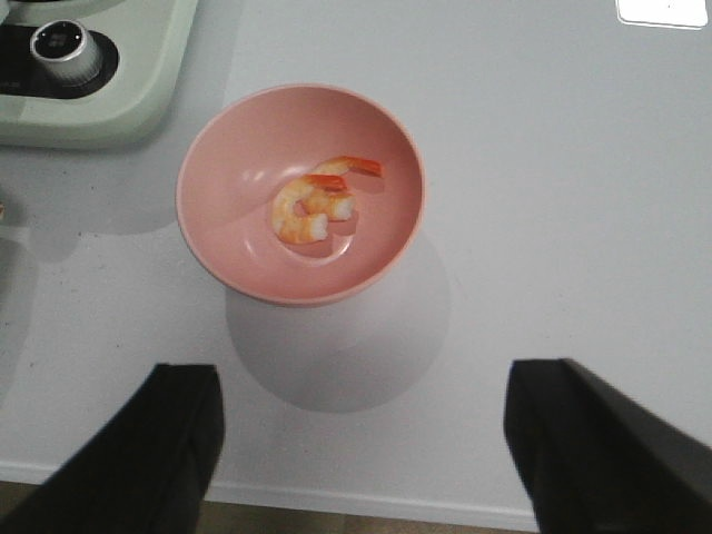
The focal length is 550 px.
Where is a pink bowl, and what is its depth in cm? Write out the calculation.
Pixel: (265, 139)
Edges: (190, 149), (412, 238)
Apparent size = sqrt((412 - 190)**2 + (238 - 149)**2) = 239 px
True size ~ 13.2 cm
Distance = focal length * true size / apparent size = 550 * 13.2 / 239 = 30.4 cm
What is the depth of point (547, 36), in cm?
40.8
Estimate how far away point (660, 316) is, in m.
0.33
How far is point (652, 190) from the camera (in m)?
0.36
